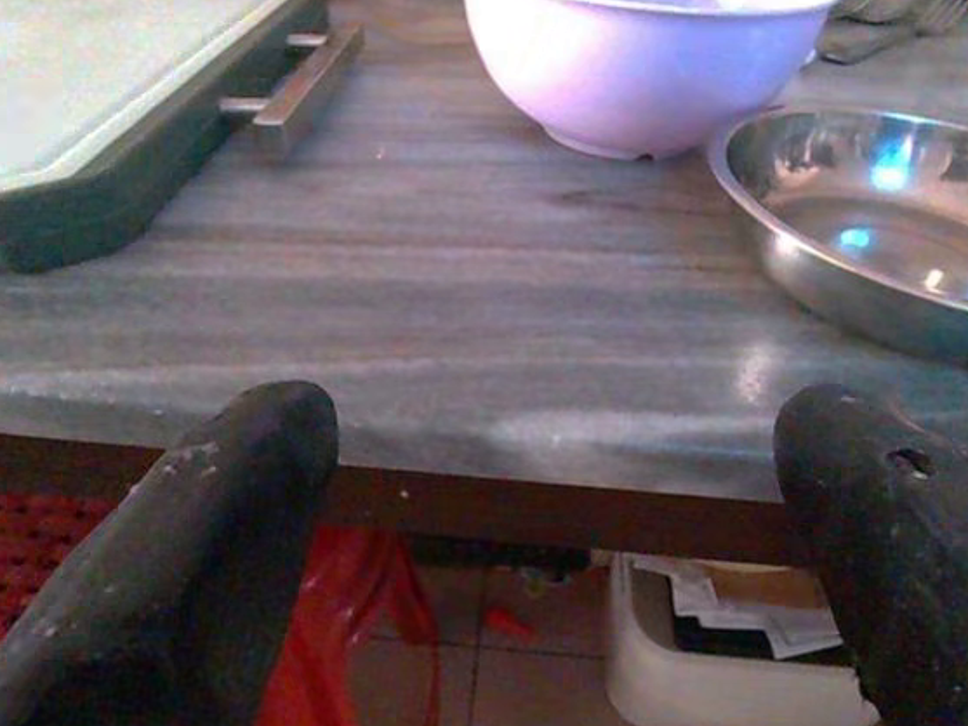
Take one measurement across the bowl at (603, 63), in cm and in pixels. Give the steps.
True size ≈ 11.2 cm
Edge pixels: (482, 63), (803, 63)
Size in pixels = 803 − 482 = 321 px
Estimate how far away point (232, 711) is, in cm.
7.0
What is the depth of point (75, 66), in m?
0.27
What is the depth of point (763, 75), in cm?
23.6
